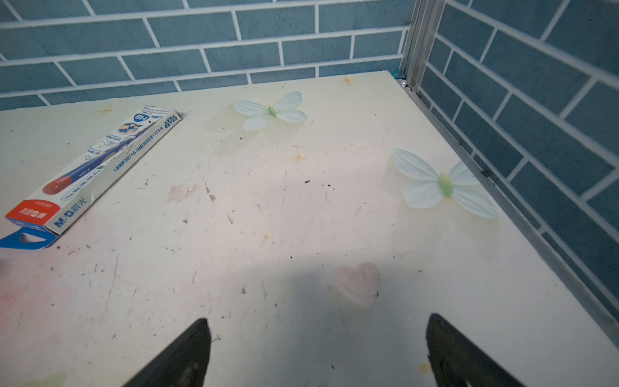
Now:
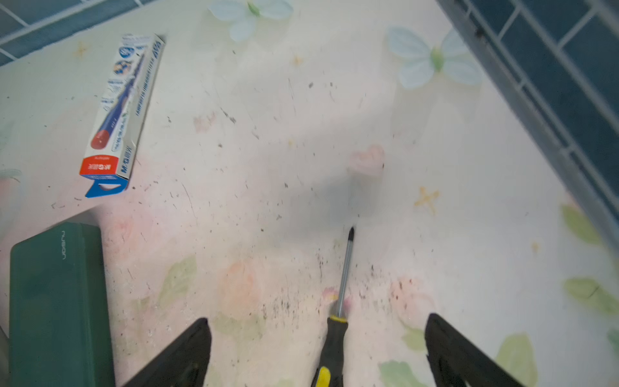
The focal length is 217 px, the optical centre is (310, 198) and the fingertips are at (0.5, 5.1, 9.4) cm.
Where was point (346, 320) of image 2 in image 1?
out of view
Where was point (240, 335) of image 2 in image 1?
out of view
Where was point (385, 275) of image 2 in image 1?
out of view
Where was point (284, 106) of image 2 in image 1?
[273, 196]
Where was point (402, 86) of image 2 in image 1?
[407, 204]
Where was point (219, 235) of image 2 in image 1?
[122, 347]
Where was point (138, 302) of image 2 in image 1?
out of view
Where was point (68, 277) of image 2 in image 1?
out of view
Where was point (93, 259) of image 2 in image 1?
out of view
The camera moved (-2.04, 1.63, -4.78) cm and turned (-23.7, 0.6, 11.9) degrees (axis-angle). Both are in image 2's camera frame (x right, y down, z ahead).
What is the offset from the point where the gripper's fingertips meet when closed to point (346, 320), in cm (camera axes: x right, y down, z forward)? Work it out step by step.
Same point in image 1: out of view, so can't triangulate
Depth by eye ≈ 18.5 cm
Right of the camera ≈ 3.1 cm
Down from the camera ≈ 9.7 cm
Offset = (right, down, depth) − fingertips = (3.1, 9.7, 18.5) − (0.5, 5.1, 9.4) = (2.6, 4.6, 9.1) cm
Between the fingers? no
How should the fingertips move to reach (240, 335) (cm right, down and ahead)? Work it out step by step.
Same point in image 1: out of view, so can't triangulate
Depth by eye ≈ 19.8 cm
Right of the camera ≈ -6.4 cm
Down from the camera ≈ 11.7 cm
Offset = (right, down, depth) − fingertips = (-6.4, 11.7, 19.8) − (0.5, 5.1, 9.4) = (-6.9, 6.6, 10.4) cm
Between the fingers? no
